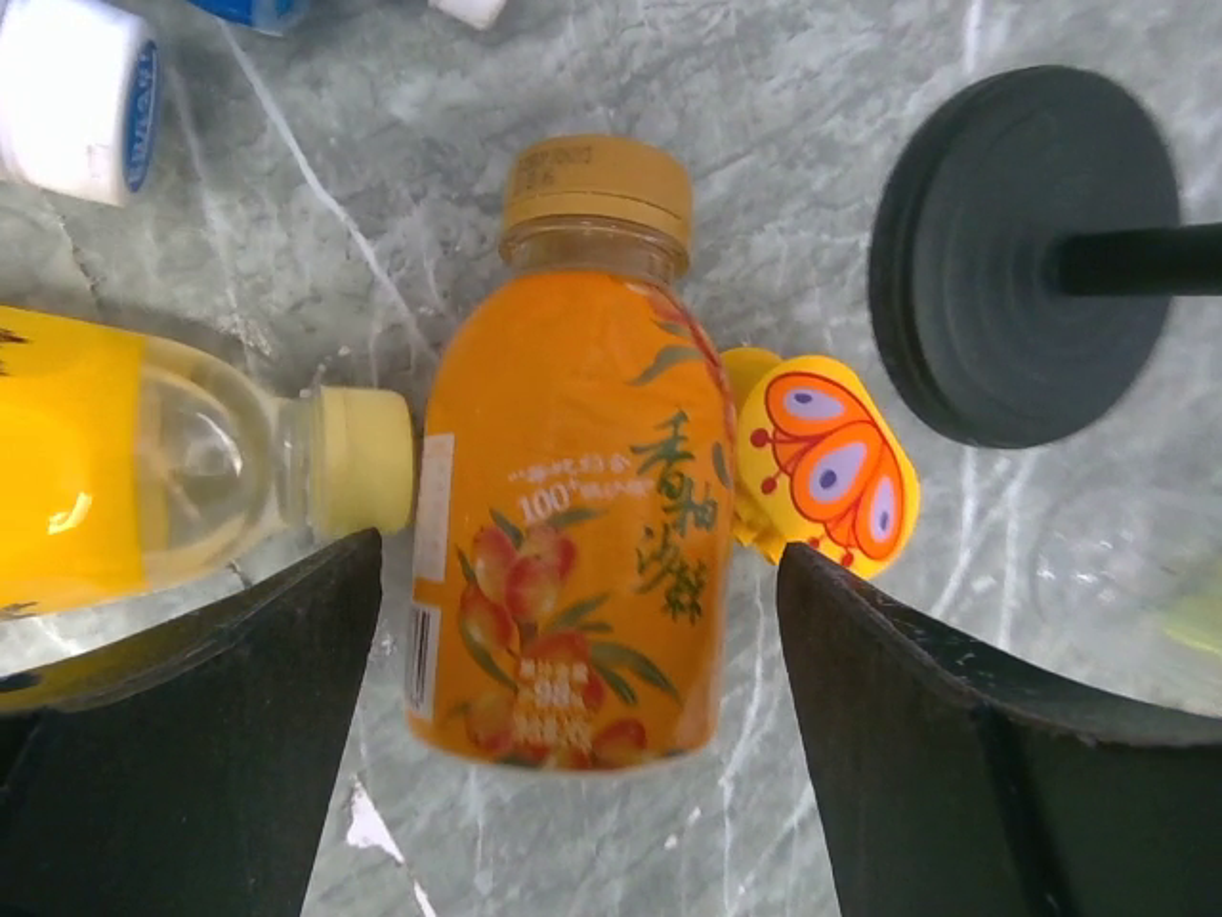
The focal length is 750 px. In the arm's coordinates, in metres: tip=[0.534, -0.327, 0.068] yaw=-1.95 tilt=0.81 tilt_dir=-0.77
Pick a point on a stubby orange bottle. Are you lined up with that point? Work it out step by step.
Stubby orange bottle: pixel (575, 537)
Going straight down, the gripper lands at: (578, 552)
Error right in the picture ≈ -0.009 m
Error up in the picture ≈ 0.008 m
Picture right, in the arm's axes = (cos(yaw), sin(yaw)) = (cos(-1.95), sin(-1.95)) = (-0.370, -0.929)
Picture up, in the arm's axes = (-sin(yaw), cos(yaw)) = (0.929, -0.370)
Move = error right × picture right + error up × picture up = -0.009 × (-0.370, -0.929) + 0.008 × (0.929, -0.370) = (0.011, 0.005) m
Goal = tip + move = (0.534, -0.327) + (0.011, 0.005) = (0.545, -0.322) m
Length of the move = √(0.011² + 0.005²) = 0.012 m
Lined up (within 0.02 m)? 0.012 < 0.02, so yes
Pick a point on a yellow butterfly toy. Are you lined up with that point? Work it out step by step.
Yellow butterfly toy: pixel (821, 461)
Going straight down, the gripper lands at: (578, 552)
Error right in the picture ≈ 0.064 m
Error up in the picture ≈ 0.014 m
Picture right, in the arm's axes = (cos(yaw), sin(yaw)) = (cos(-1.95), sin(-1.95)) = (-0.370, -0.929)
Picture up, in the arm's axes = (-sin(yaw), cos(yaw)) = (0.929, -0.370)
Move = error right × picture right + error up × picture up = 0.064 × (-0.370, -0.929) + 0.014 × (0.929, -0.370) = (-0.011, -0.065) m
Goal = tip + move = (0.534, -0.327) + (-0.011, -0.065) = (0.523, -0.392) m
Length of the move = √((-0.011)² + (-0.065)²) = 0.066 m
Lined up (within 0.02 m)? 0.066 ≥ 0.02, so no
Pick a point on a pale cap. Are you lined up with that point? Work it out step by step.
Pale cap: pixel (365, 461)
Going straight down, the gripper lands at: (578, 552)
Error right in the picture ≈ -0.040 m
Error up in the picture ≈ 0.019 m
Picture right, in the arm's axes = (cos(yaw), sin(yaw)) = (cos(-1.95), sin(-1.95)) = (-0.370, -0.929)
Picture up, in the arm's axes = (-sin(yaw), cos(yaw)) = (0.929, -0.370)
Move = error right × picture right + error up × picture up = -0.040 × (-0.370, -0.929) + 0.019 × (0.929, -0.370) = (0.032, 0.030) m
Goal = tip + move = (0.534, -0.327) + (0.032, 0.030) = (0.566, -0.297) m
Length of the move = √(0.032² + 0.030²) = 0.044 m
Lined up (within 0.02 m)? 0.044 ≥ 0.02, so no
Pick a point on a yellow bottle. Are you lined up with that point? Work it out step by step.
Yellow bottle: pixel (115, 480)
Going straight down, the gripper lands at: (578, 552)
Error right in the picture ≈ -0.077 m
Error up in the picture ≈ 0.019 m
Picture right, in the arm's axes = (cos(yaw), sin(yaw)) = (cos(-1.95), sin(-1.95)) = (-0.370, -0.929)
Picture up, in the arm's axes = (-sin(yaw), cos(yaw)) = (0.929, -0.370)
Move = error right × picture right + error up × picture up = -0.077 × (-0.370, -0.929) + 0.019 × (0.929, -0.370) = (0.046, 0.065) m
Goal = tip + move = (0.534, -0.327) + (0.046, 0.065) = (0.580, -0.262) m
Length of the move = √(0.046² + 0.065²) = 0.080 m
Lined up (within 0.02 m)? 0.080 ≥ 0.02, so no
